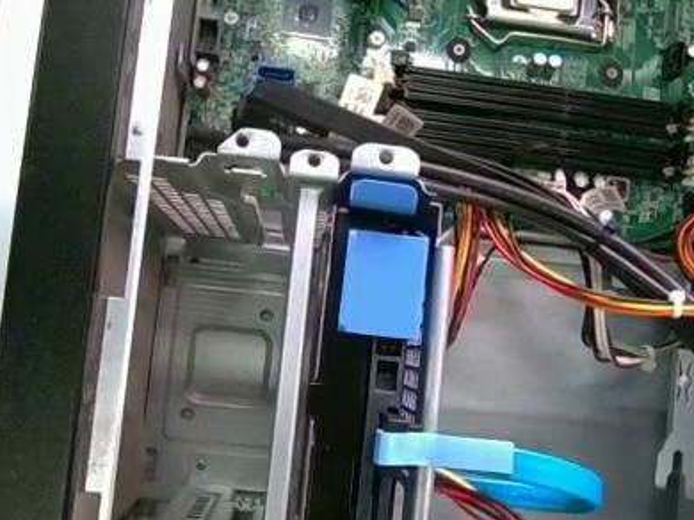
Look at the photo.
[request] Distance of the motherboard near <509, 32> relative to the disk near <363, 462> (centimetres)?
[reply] 23.5 centimetres
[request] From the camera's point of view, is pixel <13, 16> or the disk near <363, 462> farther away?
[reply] pixel <13, 16>
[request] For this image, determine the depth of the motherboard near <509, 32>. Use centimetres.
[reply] 33.5 centimetres
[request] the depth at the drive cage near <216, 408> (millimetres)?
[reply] 319 millimetres
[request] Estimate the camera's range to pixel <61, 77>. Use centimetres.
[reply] 15.9 centimetres
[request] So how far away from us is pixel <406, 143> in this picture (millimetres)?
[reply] 254 millimetres
